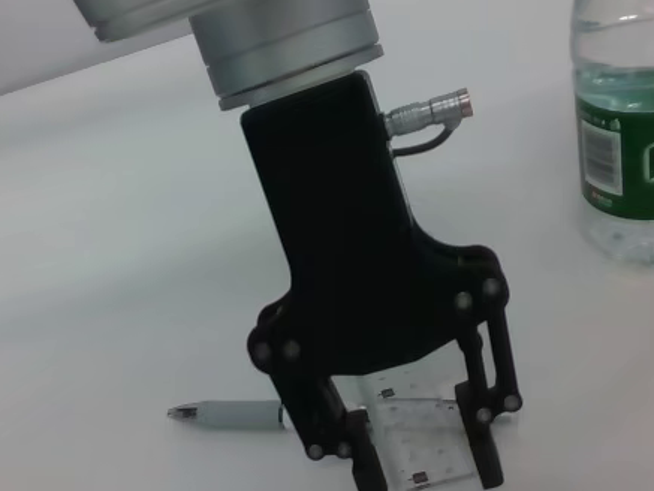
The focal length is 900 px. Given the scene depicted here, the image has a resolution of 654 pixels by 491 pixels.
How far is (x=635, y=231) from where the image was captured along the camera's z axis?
1.343 ft

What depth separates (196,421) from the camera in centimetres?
40.1

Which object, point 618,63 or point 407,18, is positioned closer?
point 618,63

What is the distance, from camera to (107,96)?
71.5 centimetres

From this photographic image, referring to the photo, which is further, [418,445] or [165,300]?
[165,300]

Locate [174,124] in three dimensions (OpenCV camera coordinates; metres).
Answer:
(-0.110, -0.087, 0.646)

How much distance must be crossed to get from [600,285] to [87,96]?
1.511ft

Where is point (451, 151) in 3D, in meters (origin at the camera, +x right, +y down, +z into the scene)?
(0.073, -0.055, 0.537)

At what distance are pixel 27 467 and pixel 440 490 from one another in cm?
18.4

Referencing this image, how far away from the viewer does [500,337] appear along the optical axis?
0.280 meters

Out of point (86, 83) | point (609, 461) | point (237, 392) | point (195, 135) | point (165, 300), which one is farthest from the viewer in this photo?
point (86, 83)

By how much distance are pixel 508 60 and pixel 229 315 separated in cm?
27.9

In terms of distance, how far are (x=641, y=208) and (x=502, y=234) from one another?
0.079 m

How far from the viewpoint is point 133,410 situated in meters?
0.416

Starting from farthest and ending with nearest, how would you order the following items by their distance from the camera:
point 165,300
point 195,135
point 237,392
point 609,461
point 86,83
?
point 86,83
point 195,135
point 165,300
point 237,392
point 609,461

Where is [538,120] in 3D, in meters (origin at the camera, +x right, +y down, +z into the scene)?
(0.124, -0.074, 0.544)

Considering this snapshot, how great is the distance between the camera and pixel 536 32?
636 mm

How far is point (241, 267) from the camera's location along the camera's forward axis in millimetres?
489

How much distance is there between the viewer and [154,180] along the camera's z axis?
586 millimetres

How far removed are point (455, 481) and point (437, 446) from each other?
1.8 centimetres

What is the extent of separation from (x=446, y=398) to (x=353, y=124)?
17.1 cm

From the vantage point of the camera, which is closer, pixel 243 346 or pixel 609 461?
pixel 609 461

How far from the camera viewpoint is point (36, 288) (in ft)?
1.690
